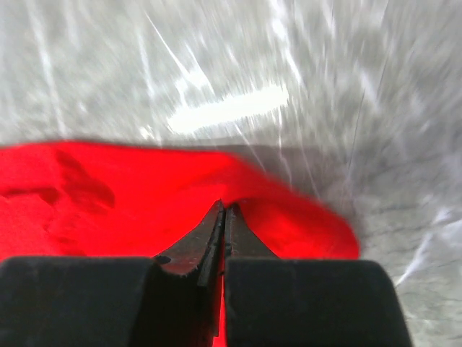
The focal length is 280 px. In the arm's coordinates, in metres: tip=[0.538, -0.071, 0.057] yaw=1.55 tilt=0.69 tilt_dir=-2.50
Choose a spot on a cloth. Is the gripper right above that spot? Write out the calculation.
Cloth: pixel (76, 198)
Where the gripper would land: (248, 189)
Offset right in the image ~ -0.173 m
Offset up in the image ~ -0.042 m
Image right, in the arm's axes = (cos(yaw), sin(yaw)) = (cos(1.55), sin(1.55)) = (0.021, 1.000)
Image up, in the arm's axes = (-sin(yaw), cos(yaw)) = (-1.000, 0.021)
Move = offset right * image right + offset up * image up = -0.173 * (0.021, 1.000) + (-0.042) * (-1.000, 0.021) = (0.038, -0.174) m
Target = tip + move = (0.538, -0.071) + (0.038, -0.174) = (0.576, -0.245) m
Length of the move = sqrt(0.038**2 + (-0.174)**2) = 0.178 m
Lined up (within 0.02 m)? 0.178 >= 0.02, so no
